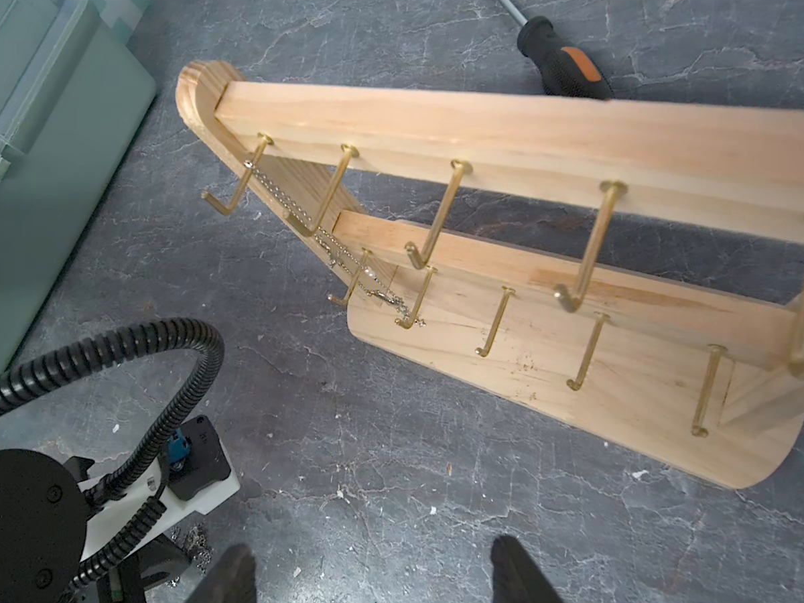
Suppose the image is mirrored across its horizontal midline. Is the screwdriver at (x=565, y=64) then left or right of centre?
right
As the wrist camera sees it, which direction, left or right, takes the gripper away from contact with the screwdriver at (x=565, y=64)?
left
